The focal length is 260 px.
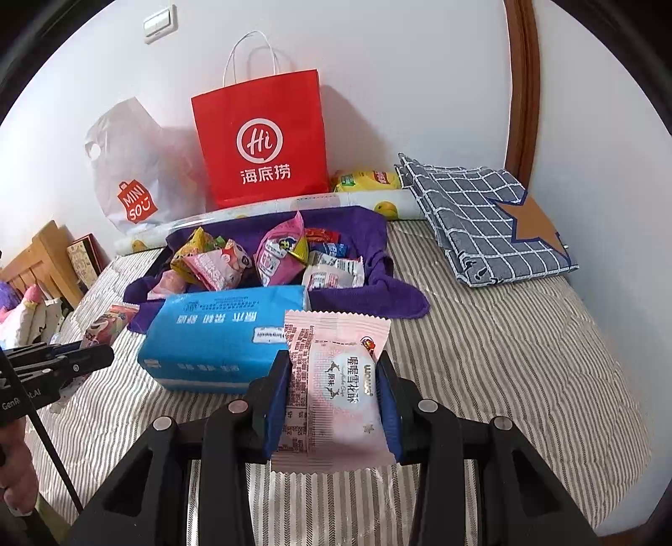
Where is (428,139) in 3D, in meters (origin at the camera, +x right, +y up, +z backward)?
(0.211, 0.335, -0.469)

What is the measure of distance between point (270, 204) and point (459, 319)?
0.34m

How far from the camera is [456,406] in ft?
0.60

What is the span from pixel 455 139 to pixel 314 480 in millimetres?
640

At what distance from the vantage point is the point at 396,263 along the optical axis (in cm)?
34.0

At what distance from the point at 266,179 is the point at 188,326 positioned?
12.91 inches

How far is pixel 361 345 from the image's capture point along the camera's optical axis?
0.359 ft

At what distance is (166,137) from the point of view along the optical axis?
0.37 m

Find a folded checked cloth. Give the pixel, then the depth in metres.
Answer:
[482,214], 0.367 metres

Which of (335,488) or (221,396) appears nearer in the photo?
(335,488)

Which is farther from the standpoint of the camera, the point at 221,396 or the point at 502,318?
the point at 502,318

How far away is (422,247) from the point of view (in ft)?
1.21

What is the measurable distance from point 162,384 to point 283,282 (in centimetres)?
17.2

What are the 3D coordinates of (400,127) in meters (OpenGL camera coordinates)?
(0.144, 0.348, -0.454)

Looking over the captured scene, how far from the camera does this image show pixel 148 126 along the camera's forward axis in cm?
31.9

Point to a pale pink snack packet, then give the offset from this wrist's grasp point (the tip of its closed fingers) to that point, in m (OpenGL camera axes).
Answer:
(336, 378), offset (0.000, 0.002, 0.029)

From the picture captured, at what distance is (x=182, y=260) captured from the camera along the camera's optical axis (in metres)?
0.27

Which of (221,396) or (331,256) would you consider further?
(331,256)

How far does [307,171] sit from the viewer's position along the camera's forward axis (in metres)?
0.41
